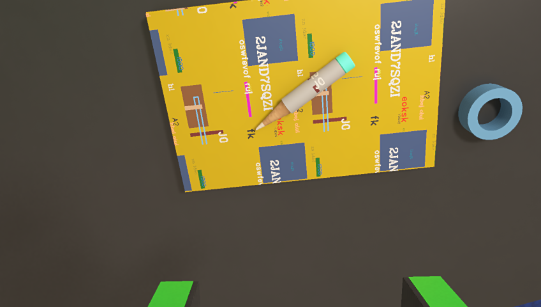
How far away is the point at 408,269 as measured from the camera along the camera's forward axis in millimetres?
450

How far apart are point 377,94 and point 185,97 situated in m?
0.173

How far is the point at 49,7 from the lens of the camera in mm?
334

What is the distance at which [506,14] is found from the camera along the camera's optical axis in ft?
1.119

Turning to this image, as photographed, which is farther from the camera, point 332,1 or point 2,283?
point 2,283

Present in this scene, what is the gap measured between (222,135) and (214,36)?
8.9cm

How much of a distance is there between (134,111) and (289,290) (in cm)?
27.1

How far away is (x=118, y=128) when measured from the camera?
0.378m

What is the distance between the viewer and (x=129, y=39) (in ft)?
1.133

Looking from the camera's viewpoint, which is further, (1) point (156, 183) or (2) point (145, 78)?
(1) point (156, 183)

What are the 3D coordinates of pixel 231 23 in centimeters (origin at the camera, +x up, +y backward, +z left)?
(10.9, -32.0, 3.2)

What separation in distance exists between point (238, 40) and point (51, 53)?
17.4 centimetres

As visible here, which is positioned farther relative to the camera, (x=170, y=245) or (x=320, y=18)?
(x=170, y=245)

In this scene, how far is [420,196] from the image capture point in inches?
16.23

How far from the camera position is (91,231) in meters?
0.424

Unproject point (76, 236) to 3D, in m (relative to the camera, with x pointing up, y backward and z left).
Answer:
(-0.093, -0.426, 0.216)

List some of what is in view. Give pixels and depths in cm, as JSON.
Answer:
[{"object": "book", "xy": [276, 55], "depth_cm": 33.1}, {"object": "marker", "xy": [311, 88], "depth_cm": 32.7}]

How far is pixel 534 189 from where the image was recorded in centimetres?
41.1
